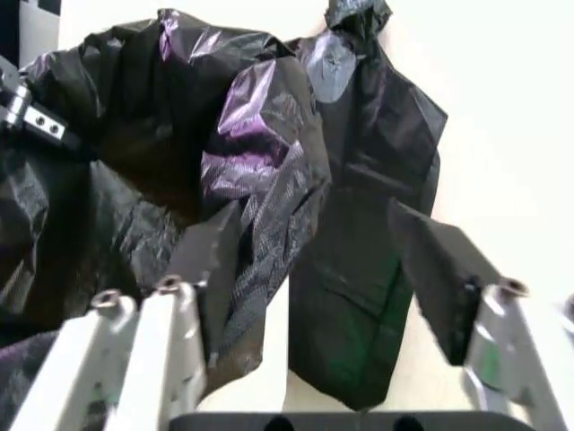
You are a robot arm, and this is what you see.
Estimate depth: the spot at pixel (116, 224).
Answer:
The camera is 10.8 in from the spot at pixel (116, 224).
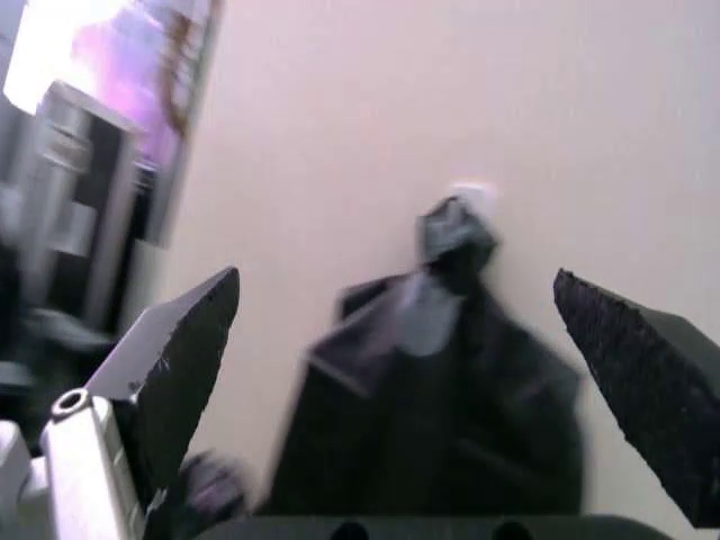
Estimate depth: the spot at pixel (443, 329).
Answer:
The camera is 14.4 in from the spot at pixel (443, 329).
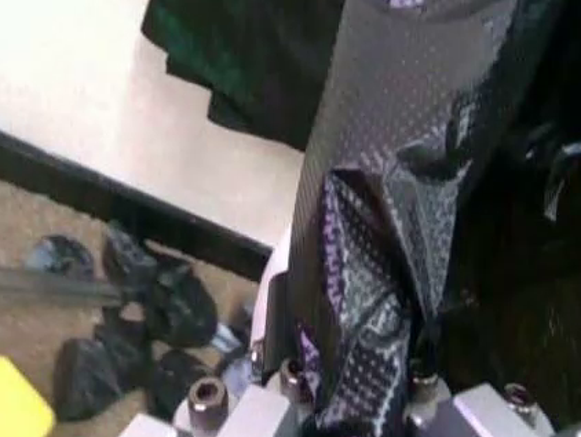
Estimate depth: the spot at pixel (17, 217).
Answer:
The camera is 17.5 in from the spot at pixel (17, 217).
